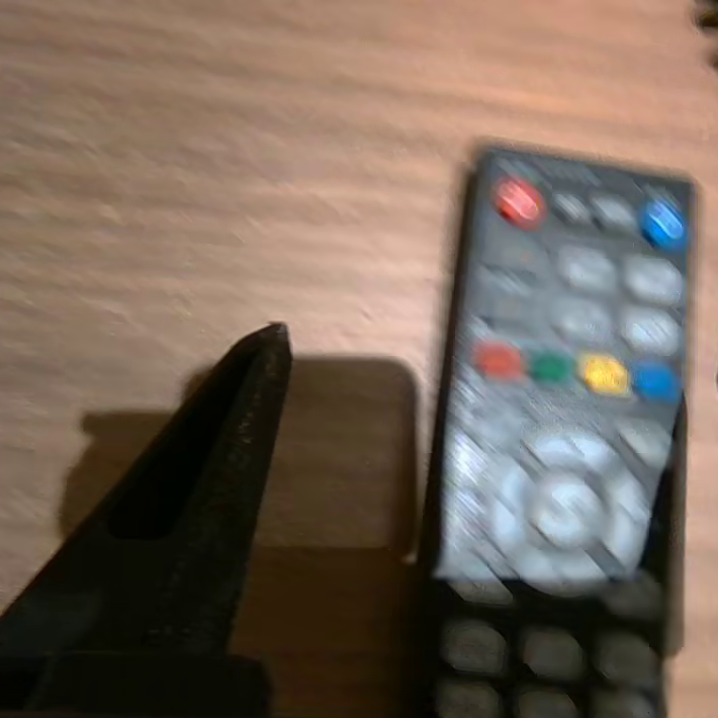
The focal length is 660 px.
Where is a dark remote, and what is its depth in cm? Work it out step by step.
Position in the image: (551, 552)
Edges: (435, 434), (683, 442)
Size in pixels = √((683 − 435)² + (442 − 434)²) = 248 px
Real size ≈ 4.6 cm
Depth = focal length × real size ÷ size in pixels = 660 × 4.6 ÷ 248 = 12.2 cm
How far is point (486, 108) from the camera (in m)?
0.145
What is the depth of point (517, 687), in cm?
11.2
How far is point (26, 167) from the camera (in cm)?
13.4
